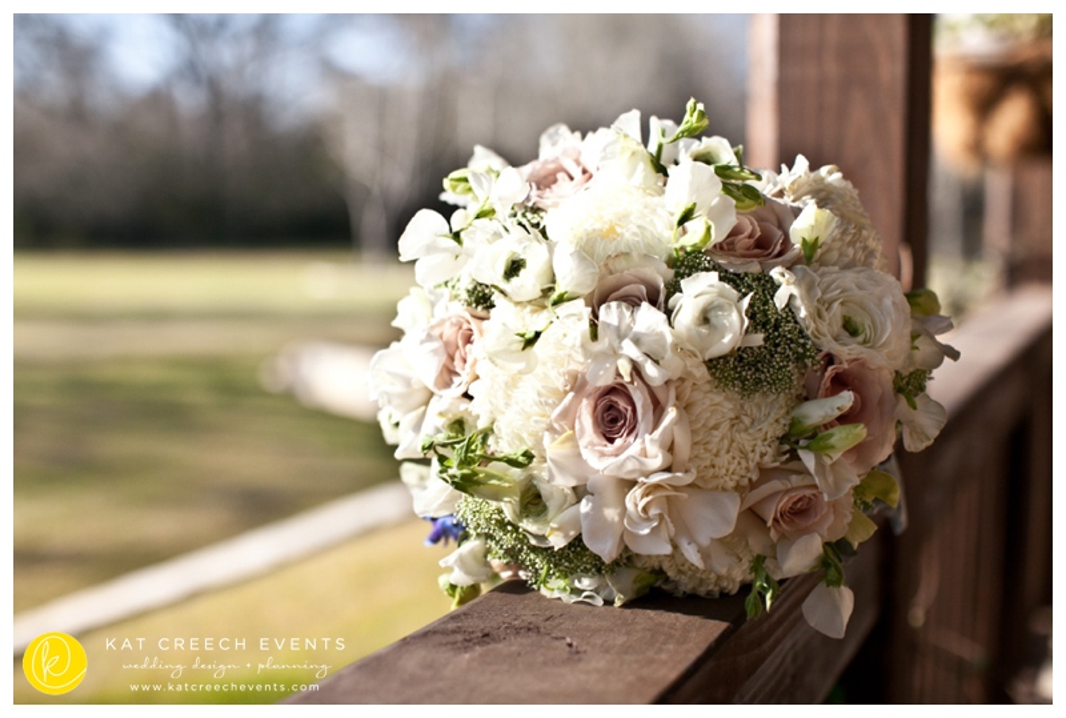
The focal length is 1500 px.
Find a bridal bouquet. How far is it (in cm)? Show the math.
Position in the image: (654, 369)
Edge pixels: (379, 353), (942, 409)
Span in the image = √((942 − 379)² + (409 − 353)²) = 566 px
Physical span ≈ 26.6 cm
Distance = focal length × physical span / span in the image = 1500 × 26.6 / 566 = 70.5 cm
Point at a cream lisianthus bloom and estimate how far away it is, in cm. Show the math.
Position in the image: (654, 516)
Edge pixels: (581, 516), (736, 514)
Span in the image = √((736 − 581)² + (516 − 514)²) = 155 px
Physical span ≈ 7.1 cm
Distance = focal length × physical span / span in the image = 1500 × 7.1 / 155 = 68.7 cm
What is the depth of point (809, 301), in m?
0.698
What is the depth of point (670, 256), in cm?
70.4
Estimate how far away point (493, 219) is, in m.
0.732
